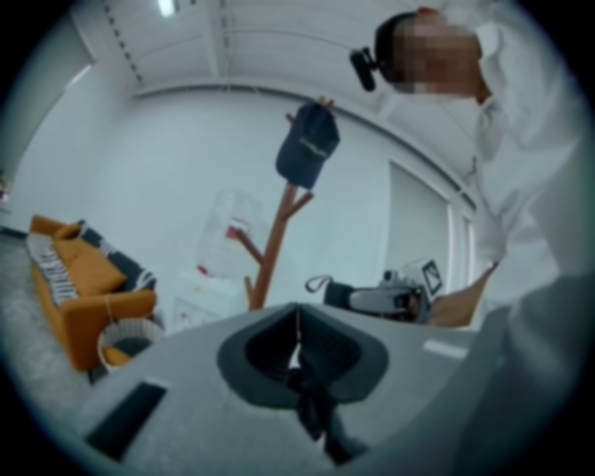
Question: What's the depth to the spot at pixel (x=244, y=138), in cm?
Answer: About 105.5cm.

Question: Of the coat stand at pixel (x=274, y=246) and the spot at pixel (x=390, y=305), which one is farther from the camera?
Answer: The coat stand at pixel (x=274, y=246).

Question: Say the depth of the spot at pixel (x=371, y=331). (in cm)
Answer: About 5.7cm.

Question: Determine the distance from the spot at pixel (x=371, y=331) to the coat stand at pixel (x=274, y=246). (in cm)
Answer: About 26.9cm.

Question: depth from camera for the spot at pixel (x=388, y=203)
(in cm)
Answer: About 115.0cm.

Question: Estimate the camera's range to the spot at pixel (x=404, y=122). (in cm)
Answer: About 111.4cm.

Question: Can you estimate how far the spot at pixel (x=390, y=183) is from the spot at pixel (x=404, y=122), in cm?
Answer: About 81.0cm.

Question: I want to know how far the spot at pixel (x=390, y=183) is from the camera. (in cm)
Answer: About 129.1cm.

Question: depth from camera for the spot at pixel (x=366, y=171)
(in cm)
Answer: About 117.8cm.

